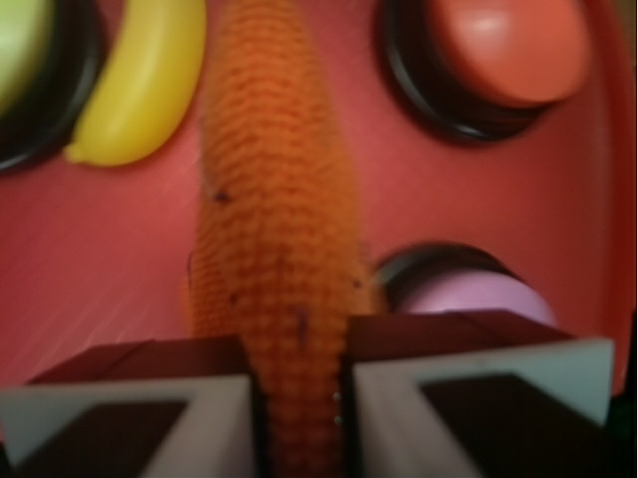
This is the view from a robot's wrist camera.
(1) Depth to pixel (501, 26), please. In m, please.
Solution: 0.10
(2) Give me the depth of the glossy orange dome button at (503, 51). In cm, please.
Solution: 10
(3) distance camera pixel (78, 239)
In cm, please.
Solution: 12
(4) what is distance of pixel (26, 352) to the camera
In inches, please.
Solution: 5
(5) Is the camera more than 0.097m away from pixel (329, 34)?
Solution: Yes
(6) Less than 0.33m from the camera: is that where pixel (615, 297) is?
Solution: Yes
